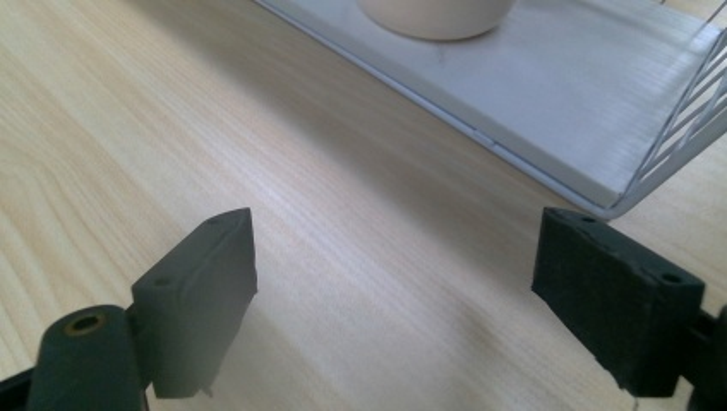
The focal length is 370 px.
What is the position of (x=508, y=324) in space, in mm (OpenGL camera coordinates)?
(49, -40, -125)

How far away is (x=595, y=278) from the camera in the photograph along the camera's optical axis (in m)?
0.078

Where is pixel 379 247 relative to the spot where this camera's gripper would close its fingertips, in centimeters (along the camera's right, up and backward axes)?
(-0.3, -0.9, -2.5)

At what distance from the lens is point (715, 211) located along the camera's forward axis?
155 mm

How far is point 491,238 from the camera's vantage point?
142mm

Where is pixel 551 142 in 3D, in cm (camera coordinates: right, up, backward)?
(7.5, 2.5, -14.7)

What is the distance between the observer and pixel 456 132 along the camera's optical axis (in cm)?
17.0

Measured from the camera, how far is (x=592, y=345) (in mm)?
80

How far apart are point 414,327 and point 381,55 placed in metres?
0.122

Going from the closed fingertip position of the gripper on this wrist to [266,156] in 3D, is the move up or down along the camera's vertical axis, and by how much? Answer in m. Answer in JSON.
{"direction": "up", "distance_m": 0.027}

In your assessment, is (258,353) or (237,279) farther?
(258,353)

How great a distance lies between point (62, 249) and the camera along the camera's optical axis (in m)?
0.130

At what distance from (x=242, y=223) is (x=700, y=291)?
0.091 m

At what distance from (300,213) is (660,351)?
0.366 ft

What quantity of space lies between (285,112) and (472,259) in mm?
105

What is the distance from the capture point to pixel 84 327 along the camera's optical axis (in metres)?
0.060

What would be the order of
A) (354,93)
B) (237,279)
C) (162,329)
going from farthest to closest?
(354,93) → (237,279) → (162,329)

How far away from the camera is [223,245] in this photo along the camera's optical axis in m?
0.080

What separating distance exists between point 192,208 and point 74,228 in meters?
0.041

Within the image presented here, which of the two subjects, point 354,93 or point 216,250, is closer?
point 216,250

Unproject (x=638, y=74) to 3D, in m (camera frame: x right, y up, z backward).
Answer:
(0.132, 0.063, -0.177)

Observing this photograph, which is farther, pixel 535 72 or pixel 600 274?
pixel 535 72

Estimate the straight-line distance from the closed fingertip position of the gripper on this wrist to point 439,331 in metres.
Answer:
0.040

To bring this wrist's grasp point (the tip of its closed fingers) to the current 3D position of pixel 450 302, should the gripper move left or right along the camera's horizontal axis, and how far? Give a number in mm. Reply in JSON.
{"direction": "right", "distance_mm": 21}

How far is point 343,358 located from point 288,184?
0.231 ft

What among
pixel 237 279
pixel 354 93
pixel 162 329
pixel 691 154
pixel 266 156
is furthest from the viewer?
pixel 354 93

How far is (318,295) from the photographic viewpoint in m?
0.127
